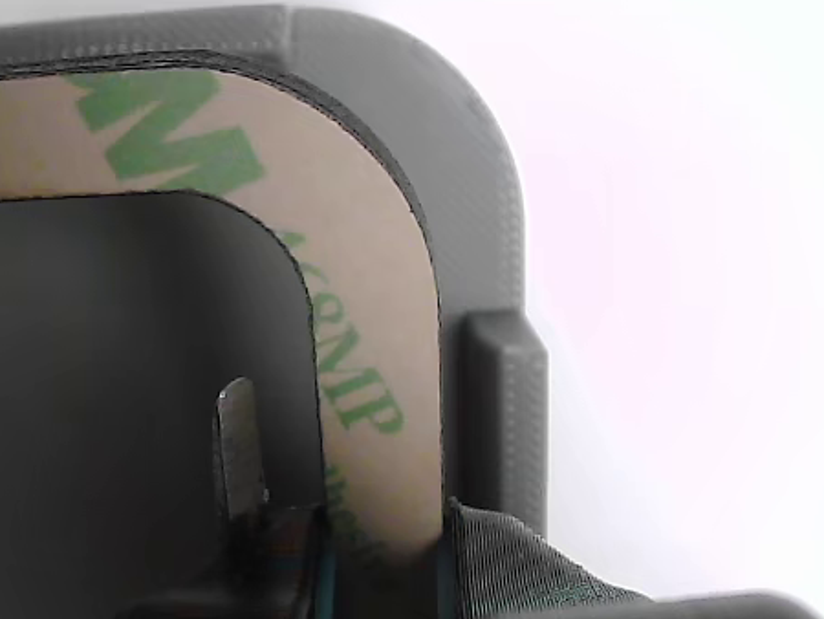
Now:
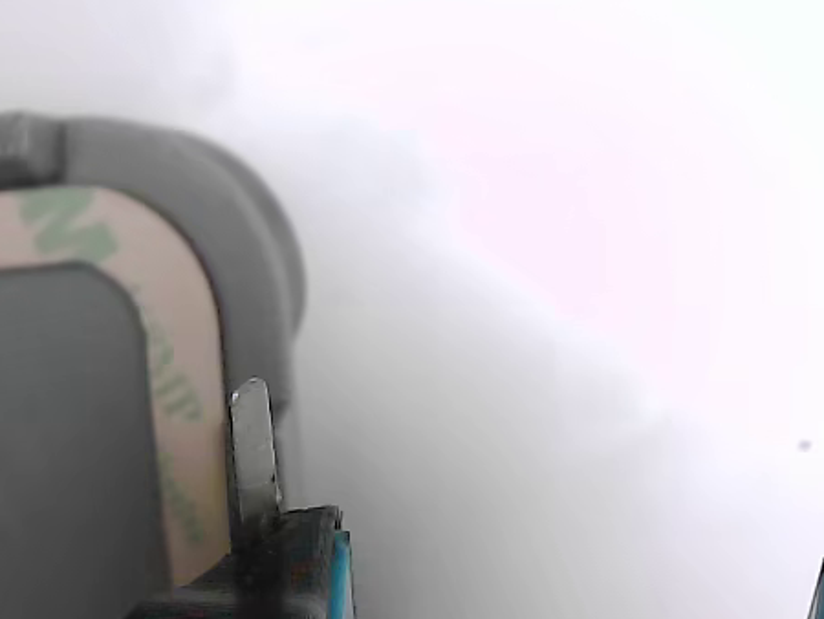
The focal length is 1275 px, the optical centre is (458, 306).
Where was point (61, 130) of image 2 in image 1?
[299, 20]
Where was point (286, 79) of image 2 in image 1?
out of view
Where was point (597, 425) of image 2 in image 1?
[753, 329]
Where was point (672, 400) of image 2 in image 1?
[823, 309]
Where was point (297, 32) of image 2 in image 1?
out of view
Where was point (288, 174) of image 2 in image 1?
[475, 63]
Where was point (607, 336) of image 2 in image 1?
[769, 244]
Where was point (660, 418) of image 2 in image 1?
[810, 326]
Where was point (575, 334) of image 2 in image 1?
[741, 240]
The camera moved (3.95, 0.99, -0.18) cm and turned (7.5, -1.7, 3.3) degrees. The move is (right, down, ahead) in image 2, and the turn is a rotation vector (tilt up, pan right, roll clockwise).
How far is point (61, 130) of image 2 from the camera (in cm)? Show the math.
In image 1: (299, 20)
Lens distortion: too large to triangulate
Depth by eye ≈ 17.4 cm
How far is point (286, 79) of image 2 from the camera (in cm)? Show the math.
In image 1: out of view, so can't triangulate
Depth by eye ≈ 22.9 cm
